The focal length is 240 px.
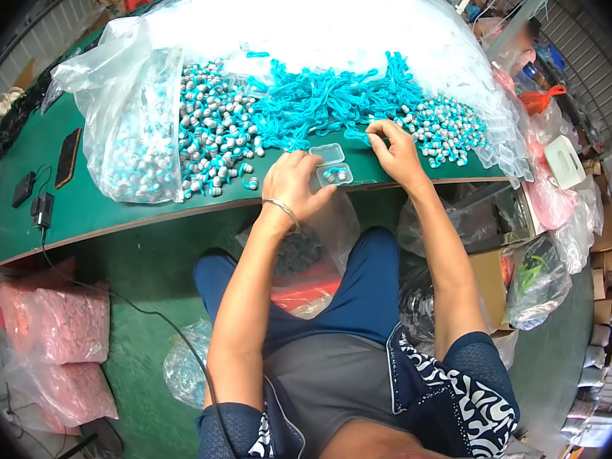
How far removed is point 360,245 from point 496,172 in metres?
0.419

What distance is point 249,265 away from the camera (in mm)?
301

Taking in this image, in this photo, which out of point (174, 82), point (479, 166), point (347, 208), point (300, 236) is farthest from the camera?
point (300, 236)

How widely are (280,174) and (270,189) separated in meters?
0.026

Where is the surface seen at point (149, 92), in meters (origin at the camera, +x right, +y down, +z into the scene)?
(-0.245, -0.214, 0.258)

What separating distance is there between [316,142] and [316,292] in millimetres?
358

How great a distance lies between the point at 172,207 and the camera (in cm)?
33.3

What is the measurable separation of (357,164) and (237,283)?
270 millimetres

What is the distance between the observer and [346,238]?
0.640 meters

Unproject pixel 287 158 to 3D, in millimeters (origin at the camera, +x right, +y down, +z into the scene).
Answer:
(-28, -105, 337)

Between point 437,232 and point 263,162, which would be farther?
point 263,162

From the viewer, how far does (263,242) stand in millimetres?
307

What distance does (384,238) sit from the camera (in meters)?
0.590

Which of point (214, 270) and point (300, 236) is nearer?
point (214, 270)

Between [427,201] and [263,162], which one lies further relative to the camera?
[263,162]

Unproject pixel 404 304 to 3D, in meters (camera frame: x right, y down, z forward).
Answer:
(0.429, 0.328, 0.926)

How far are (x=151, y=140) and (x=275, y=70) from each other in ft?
0.786

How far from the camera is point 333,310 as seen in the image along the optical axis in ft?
1.593

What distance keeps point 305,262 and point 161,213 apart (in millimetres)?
687

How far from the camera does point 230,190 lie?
0.352m

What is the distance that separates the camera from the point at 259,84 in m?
0.362

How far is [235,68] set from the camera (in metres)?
0.375

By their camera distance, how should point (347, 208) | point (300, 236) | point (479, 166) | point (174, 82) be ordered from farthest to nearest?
point (300, 236) > point (347, 208) > point (479, 166) > point (174, 82)
